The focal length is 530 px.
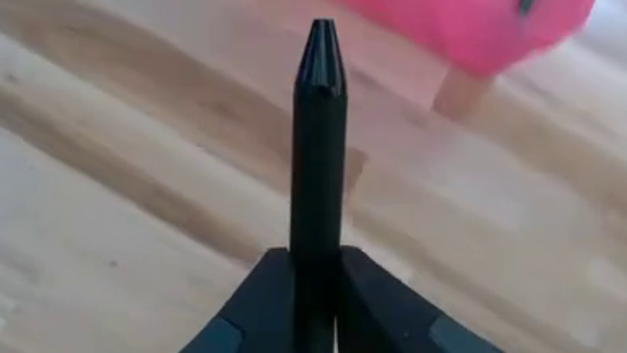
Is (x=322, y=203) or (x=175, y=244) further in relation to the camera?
(x=175, y=244)

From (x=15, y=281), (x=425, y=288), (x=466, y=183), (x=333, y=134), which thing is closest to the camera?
(x=333, y=134)

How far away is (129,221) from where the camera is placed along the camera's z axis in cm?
26.3

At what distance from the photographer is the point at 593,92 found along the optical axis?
34.1cm

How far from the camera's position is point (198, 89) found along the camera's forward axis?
0.289m

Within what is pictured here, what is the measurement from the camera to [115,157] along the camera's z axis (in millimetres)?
270

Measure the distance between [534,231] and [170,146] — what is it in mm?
207

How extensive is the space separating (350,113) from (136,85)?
12.0cm

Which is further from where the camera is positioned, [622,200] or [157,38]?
[622,200]

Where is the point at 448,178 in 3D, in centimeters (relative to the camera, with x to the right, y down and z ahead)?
(7.4, 0.1, 30.5)

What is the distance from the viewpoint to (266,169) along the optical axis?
11.22 inches

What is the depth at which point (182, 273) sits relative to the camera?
26.1cm

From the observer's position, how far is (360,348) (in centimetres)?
8.1

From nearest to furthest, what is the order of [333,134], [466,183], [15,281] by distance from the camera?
[333,134] < [15,281] < [466,183]

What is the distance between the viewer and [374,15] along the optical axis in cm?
32.4

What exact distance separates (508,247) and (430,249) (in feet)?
0.150

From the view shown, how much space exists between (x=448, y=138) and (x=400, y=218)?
0.057 metres

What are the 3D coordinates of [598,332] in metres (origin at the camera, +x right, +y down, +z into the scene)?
(0.153, 0.085, 0.299)

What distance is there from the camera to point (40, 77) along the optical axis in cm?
27.3

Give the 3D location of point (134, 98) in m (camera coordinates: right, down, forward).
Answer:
(-0.097, -0.042, 0.280)

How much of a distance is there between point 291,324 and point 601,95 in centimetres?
32.9

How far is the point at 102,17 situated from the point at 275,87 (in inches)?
4.13

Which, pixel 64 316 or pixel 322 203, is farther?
pixel 64 316
